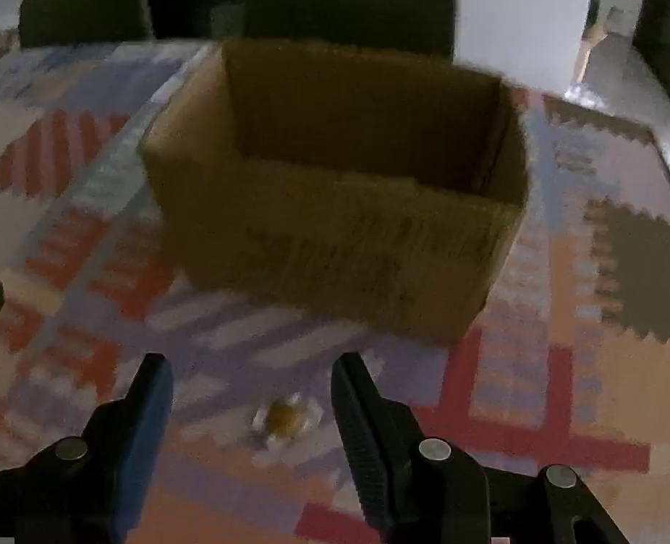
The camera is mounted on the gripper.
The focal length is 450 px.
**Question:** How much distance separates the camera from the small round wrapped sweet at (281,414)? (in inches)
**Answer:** Its depth is about 11.4 inches.

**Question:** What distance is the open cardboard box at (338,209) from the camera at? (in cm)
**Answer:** The camera is 24.4 centimetres from the open cardboard box at (338,209).

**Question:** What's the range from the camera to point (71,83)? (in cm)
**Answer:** Close to 59.5 centimetres.

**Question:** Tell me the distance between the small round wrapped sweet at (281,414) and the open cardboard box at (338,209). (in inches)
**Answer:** About 5.6 inches.

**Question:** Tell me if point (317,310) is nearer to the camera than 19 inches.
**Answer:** yep

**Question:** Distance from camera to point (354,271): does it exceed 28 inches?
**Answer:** nope

